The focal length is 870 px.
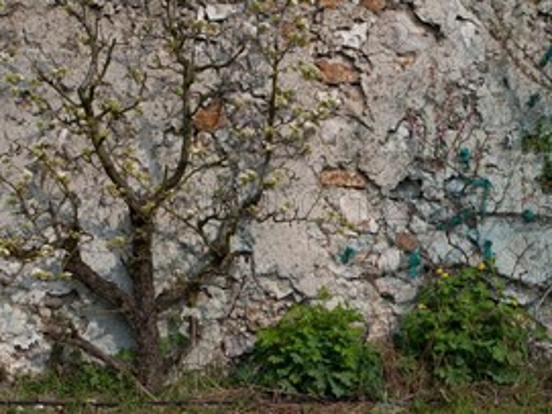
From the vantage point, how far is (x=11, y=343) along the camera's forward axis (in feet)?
18.0

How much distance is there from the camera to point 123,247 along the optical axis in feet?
18.0

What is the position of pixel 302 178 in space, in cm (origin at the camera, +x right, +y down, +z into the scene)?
(17, -18, 562)

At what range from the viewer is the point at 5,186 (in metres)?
5.57

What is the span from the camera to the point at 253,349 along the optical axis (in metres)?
5.51

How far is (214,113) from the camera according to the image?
18.5 ft

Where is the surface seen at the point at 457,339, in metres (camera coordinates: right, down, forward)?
(1.09, 0.80, 5.16)

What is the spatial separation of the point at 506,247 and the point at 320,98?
157cm

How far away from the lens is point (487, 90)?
5.68 m

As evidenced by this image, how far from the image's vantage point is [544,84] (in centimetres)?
568

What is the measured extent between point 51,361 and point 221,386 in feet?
3.52

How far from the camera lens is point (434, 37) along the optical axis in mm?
5680

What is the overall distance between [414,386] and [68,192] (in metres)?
2.39

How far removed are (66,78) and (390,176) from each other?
2146 millimetres

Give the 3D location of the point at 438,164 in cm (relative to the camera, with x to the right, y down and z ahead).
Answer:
(106, -28, 564)

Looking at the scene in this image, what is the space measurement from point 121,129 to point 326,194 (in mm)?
1362

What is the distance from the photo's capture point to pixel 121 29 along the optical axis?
564cm

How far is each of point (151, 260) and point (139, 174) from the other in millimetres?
547
